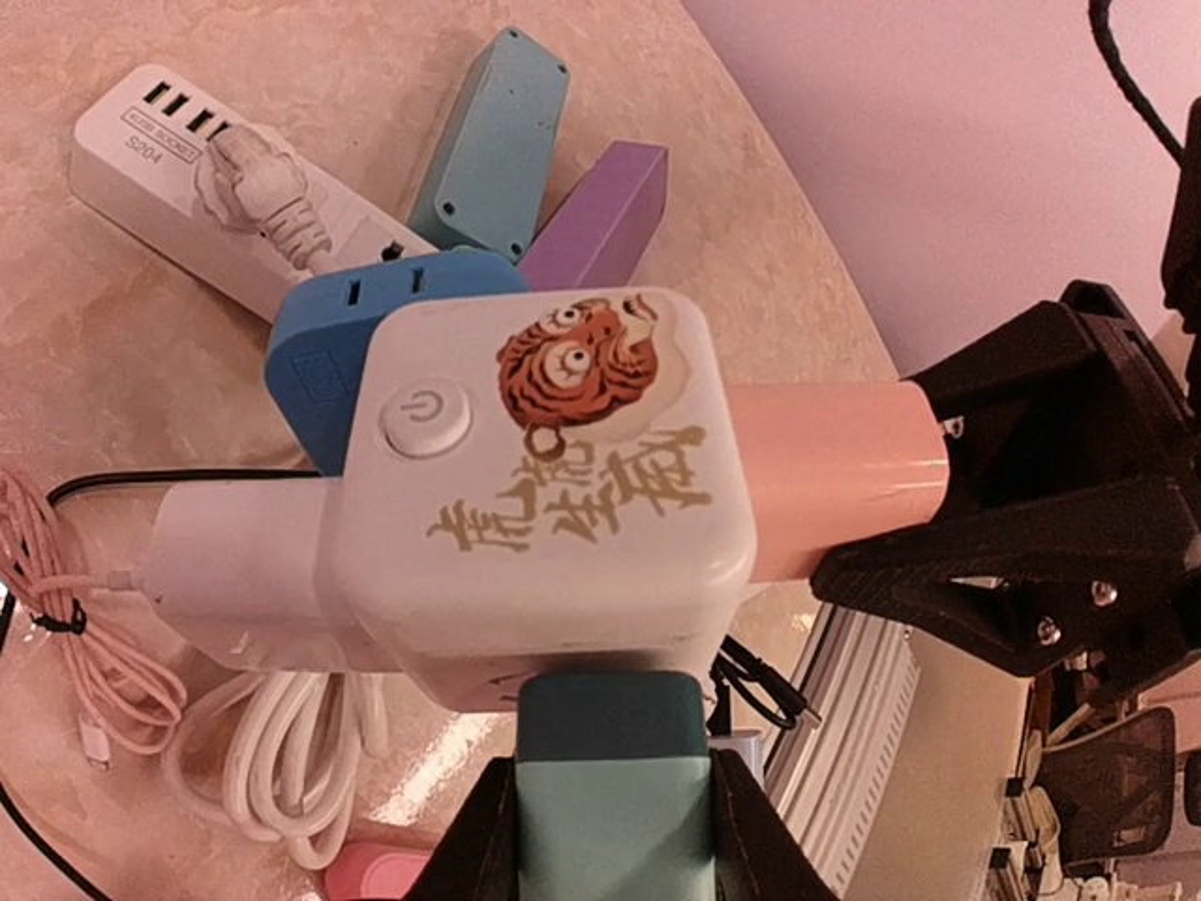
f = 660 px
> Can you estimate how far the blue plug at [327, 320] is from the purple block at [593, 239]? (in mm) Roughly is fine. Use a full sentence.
As the crow flies, the purple block at [593, 239] to the blue plug at [327, 320] is 191 mm.
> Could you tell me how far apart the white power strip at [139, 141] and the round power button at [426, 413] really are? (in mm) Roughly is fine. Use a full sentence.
Going straight from the white power strip at [139, 141] to the round power button at [426, 413] covers 182 mm.
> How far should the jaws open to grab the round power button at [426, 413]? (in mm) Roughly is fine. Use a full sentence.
Side to side, the width of the round power button at [426, 413] is about 12 mm.
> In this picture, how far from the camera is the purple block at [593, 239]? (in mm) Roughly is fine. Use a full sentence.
The depth of the purple block at [593, 239] is 284 mm.
